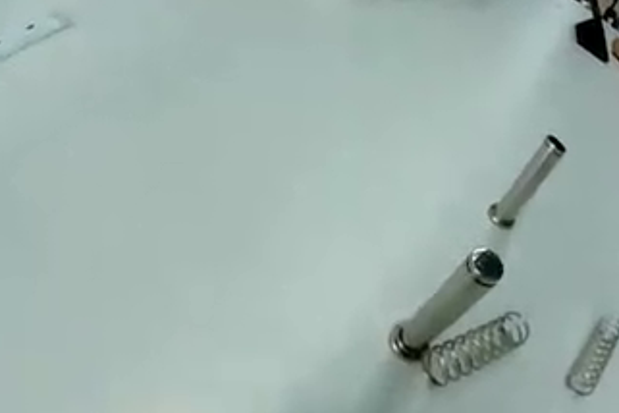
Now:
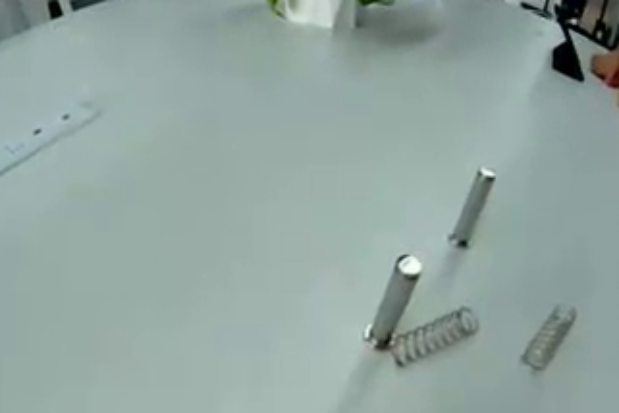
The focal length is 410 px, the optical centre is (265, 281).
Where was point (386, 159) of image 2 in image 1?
[415, 106]
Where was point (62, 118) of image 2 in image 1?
[28, 27]
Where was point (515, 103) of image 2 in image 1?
[546, 70]
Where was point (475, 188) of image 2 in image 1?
[536, 160]
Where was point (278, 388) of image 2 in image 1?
[277, 403]
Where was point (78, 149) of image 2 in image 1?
[41, 64]
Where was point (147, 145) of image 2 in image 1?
[125, 61]
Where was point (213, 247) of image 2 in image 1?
[197, 196]
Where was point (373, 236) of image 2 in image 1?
[402, 200]
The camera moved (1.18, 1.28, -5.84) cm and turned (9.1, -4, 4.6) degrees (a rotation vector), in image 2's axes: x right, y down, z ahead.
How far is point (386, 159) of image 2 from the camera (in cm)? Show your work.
In image 1: (415, 106)
Lens distortion: too large to triangulate
Estimated depth ≈ 31.1 cm
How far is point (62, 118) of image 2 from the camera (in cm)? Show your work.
In image 1: (28, 27)
Lens distortion: too large to triangulate
Estimated depth ≈ 36.3 cm
